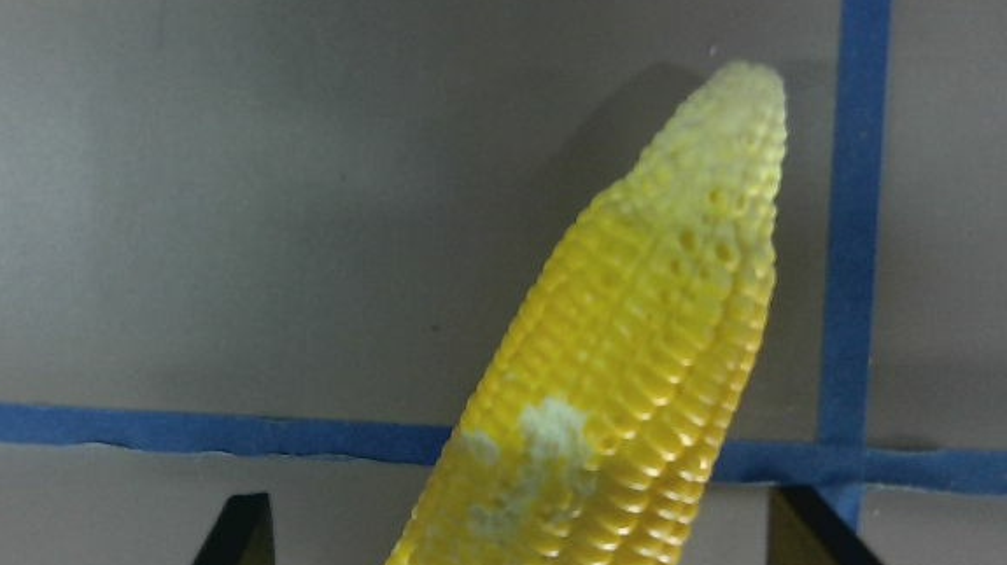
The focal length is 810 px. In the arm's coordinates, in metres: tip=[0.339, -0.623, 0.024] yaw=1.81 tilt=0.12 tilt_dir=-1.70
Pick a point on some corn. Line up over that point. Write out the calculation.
Corn: at (549, 523)
Spot straight below the gripper: (514, 507)
Error right in the picture ≈ 0.007 m
Error up in the picture ≈ 0.006 m
Picture right, in the arm's axes = (cos(yaw), sin(yaw)) = (cos(1.81), sin(1.81)) = (-0.237, 0.972)
Picture up, in the arm's axes = (-sin(yaw), cos(yaw)) = (-0.972, -0.237)
Move = error right · picture right + error up · picture up = 0.007 · (-0.237, 0.972) + 0.006 · (-0.972, -0.237) = (-0.007, 0.005) m
New position = tip + move = (0.339, -0.623) + (-0.007, 0.005) = (0.332, -0.618) m
Distance to move = √((-0.007)² + 0.005²) = 0.009 m
Lined up before the move (within 0.02 m)? 0.009 < 0.02, so yes
